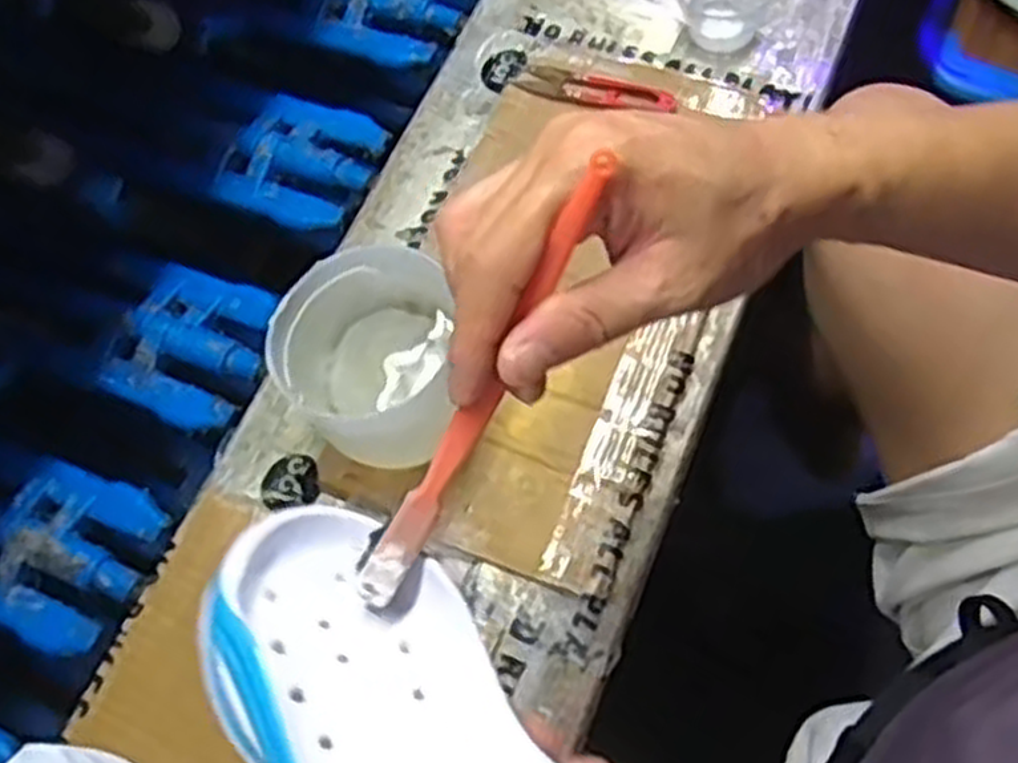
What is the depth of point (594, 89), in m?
0.597
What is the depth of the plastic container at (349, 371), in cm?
50.1
